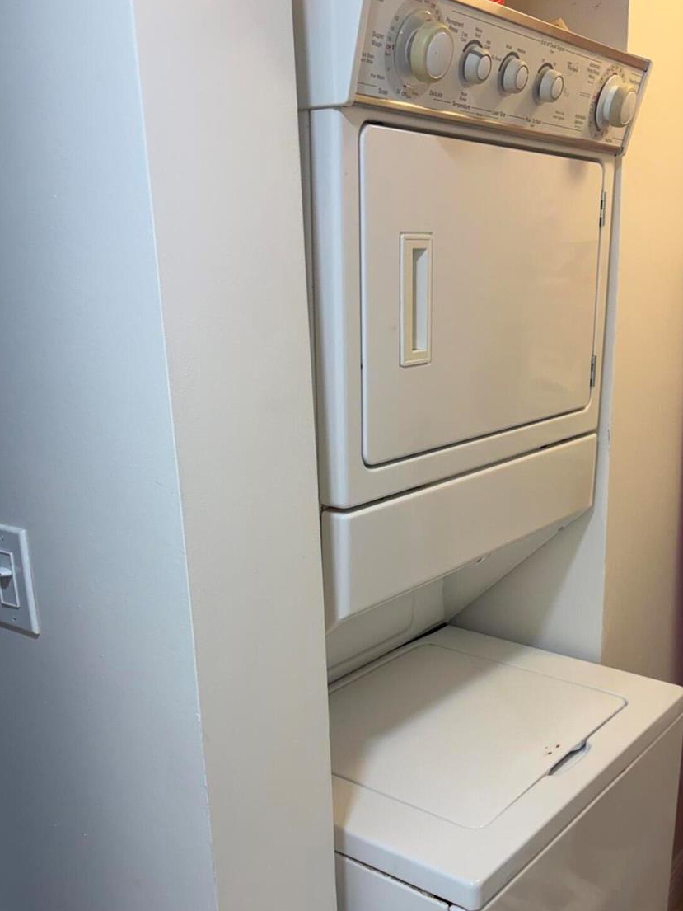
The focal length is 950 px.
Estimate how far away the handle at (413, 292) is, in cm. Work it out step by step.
Edge pixels: (416, 234), (415, 366)
Actual size ≈ 14.8 cm
Apparent size = √((416 − 415)² + (366 − 234)²) = 132 px
Distance = focal length × actual size ÷ apparent size = 950 × 14.8 ÷ 132 = 106.5 cm
